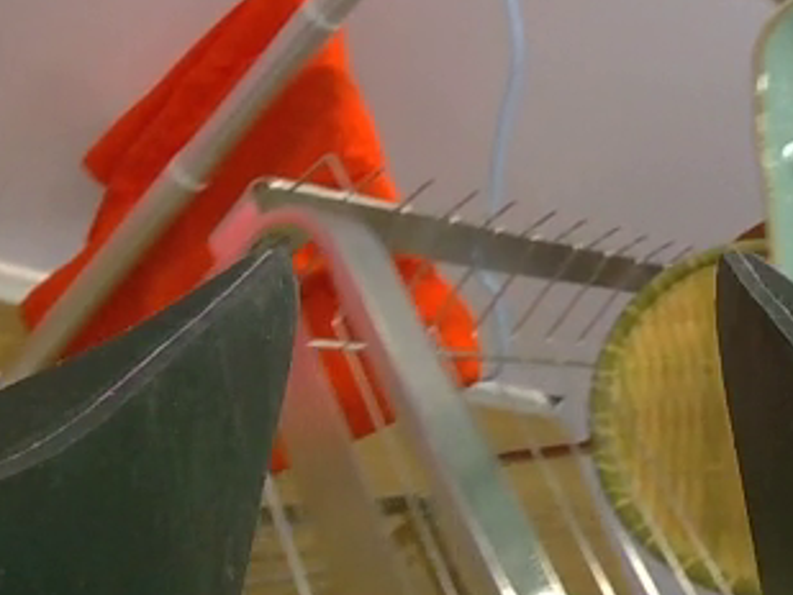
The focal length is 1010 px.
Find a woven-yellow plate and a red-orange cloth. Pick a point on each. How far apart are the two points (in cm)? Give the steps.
Woven-yellow plate: pixel (660, 429), depth ≈ 52.5 cm
Red-orange cloth: pixel (319, 116), depth ≈ 56.2 cm
Difference across the image ≈ 24.9 cm
Depth difference = 56.2 - 52.5 = 3.7 cm
Straight-line distance = √(difference across the image² + depth difference²) = √(24.9² + 3.7²) = 25.2 cm
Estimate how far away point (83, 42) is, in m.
0.671
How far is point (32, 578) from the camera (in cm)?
7.5
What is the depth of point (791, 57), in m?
0.407
